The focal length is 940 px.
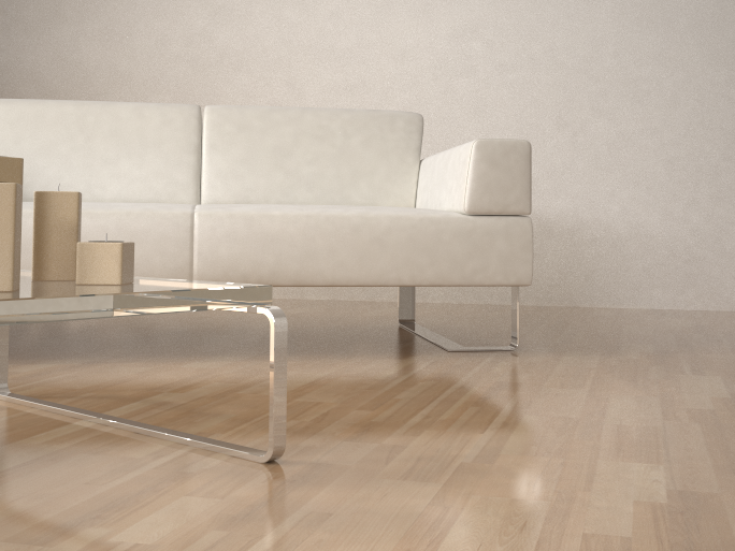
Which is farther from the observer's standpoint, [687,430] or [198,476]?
[687,430]

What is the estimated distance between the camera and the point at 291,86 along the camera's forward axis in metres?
4.53

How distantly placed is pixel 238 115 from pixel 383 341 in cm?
87

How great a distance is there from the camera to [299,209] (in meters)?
2.42

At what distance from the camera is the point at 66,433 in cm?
156

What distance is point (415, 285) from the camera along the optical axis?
2.45 meters

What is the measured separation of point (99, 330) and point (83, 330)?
51mm

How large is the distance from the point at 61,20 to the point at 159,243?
9.95ft

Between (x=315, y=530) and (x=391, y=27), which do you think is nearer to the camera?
(x=315, y=530)

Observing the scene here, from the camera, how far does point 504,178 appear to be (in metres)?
2.46

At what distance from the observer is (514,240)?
248 cm

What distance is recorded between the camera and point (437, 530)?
3.52 feet

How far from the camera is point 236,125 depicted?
9.86 feet

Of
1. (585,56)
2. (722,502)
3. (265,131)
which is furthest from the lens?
(585,56)

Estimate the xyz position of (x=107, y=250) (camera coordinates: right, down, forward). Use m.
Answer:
(-0.37, -0.04, 1.35)

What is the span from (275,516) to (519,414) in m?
0.72

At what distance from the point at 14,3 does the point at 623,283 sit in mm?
3458

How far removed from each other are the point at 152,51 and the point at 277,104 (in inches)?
29.5

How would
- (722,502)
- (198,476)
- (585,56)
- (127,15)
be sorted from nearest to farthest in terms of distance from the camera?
(722,502), (198,476), (585,56), (127,15)

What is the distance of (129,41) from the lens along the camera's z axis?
477 cm

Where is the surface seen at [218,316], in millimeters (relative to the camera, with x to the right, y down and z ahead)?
(-567, 152, 3639)

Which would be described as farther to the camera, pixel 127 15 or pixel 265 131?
pixel 127 15

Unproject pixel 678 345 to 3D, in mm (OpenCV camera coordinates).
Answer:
(917, 204, 2789)
